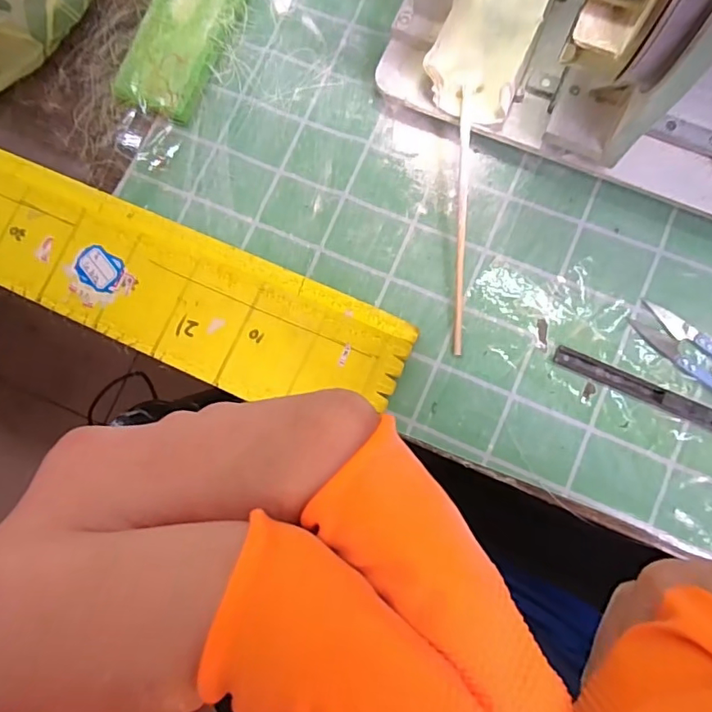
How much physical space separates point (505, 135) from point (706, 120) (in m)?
0.11

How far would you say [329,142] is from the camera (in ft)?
1.10

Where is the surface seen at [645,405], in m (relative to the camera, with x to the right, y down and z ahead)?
(0.168, 0.028, 0.303)

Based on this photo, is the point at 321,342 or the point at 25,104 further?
the point at 25,104

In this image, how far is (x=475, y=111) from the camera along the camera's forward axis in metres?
0.30

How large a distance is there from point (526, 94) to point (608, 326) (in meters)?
0.15

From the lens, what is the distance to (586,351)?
30.8cm

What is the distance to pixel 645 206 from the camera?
31.6cm

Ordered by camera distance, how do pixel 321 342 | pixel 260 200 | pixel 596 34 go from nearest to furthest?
pixel 596 34 < pixel 321 342 < pixel 260 200

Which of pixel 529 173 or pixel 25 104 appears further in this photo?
pixel 25 104

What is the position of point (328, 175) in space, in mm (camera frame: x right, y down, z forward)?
(-17, -119, 334)

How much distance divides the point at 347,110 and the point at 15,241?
0.23m

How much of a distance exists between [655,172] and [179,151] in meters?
0.30

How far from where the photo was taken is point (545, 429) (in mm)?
308

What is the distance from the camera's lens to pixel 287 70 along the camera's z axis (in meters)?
0.34

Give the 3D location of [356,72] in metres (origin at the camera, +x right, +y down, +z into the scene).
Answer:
(0.001, -0.191, 0.339)

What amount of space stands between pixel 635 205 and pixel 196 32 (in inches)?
12.11

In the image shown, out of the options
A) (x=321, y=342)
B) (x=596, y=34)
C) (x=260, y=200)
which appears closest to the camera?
(x=596, y=34)

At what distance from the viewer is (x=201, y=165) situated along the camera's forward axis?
33.9 centimetres

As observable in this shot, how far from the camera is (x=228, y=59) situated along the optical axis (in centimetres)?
34.0

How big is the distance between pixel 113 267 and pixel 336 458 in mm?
286

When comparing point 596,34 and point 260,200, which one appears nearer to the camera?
point 596,34

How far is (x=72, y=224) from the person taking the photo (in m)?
0.32
